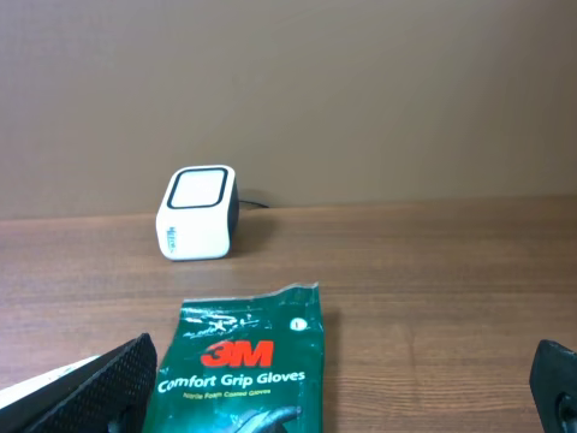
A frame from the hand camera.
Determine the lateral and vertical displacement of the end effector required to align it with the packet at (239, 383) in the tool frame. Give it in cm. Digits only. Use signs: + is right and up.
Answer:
-8.0, -16.7
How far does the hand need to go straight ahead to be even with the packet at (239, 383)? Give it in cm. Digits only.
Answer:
14.3
